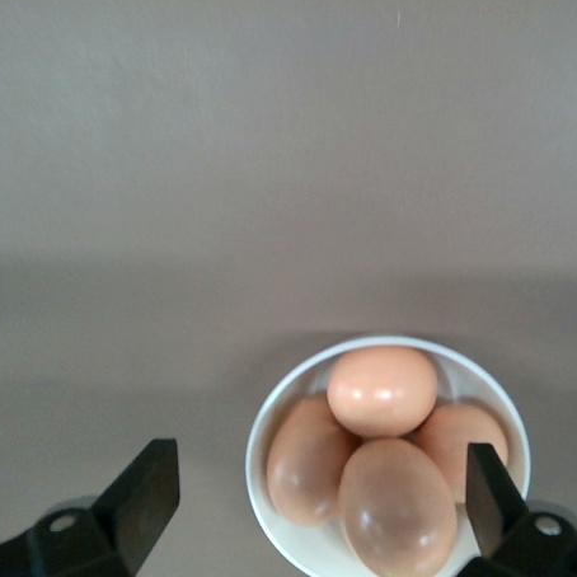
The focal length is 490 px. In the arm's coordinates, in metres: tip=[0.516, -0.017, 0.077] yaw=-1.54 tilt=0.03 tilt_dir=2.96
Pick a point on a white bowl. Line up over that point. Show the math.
White bowl: at (318, 550)
Spot straight below the gripper: (332, 403)
Offset right in the image: about -0.007 m
Offset up in the image: about -0.073 m
Image right, in the arm's axes = (cos(yaw), sin(yaw)) = (cos(-1.54), sin(-1.54)) = (0.031, -1.000)
Image up, in the arm's axes = (-sin(yaw), cos(yaw)) = (1.000, 0.031)
Move = offset right * image right + offset up * image up = -0.007 * (0.031, -1.000) + (-0.073) * (1.000, 0.031) = (-0.073, 0.005) m
New position = tip + move = (0.516, -0.017) + (-0.073, 0.005) = (0.443, -0.012) m
Distance to move = sqrt((-0.073)^2 + 0.005^2) = 0.073 m
Lined up before the move (within 0.02 m)? 0.073 >= 0.02, so no
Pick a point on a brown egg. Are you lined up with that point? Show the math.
Brown egg: at (399, 516)
Spot straight below the gripper: (332, 403)
Offset right in the image: about 0.025 m
Offset up in the image: about -0.028 m
Image right, in the arm's axes = (cos(yaw), sin(yaw)) = (cos(-1.54), sin(-1.54)) = (0.031, -1.000)
Image up, in the arm's axes = (-sin(yaw), cos(yaw)) = (1.000, 0.031)
Move = offset right * image right + offset up * image up = 0.025 * (0.031, -1.000) + (-0.028) * (1.000, 0.031) = (-0.027, -0.026) m
New position = tip + move = (0.516, -0.017) + (-0.027, -0.026) = (0.489, -0.043) m
Distance to move = sqrt((-0.027)^2 + (-0.026)^2) = 0.037 m
Lined up (within 0.02 m)? 0.037 >= 0.02, so no
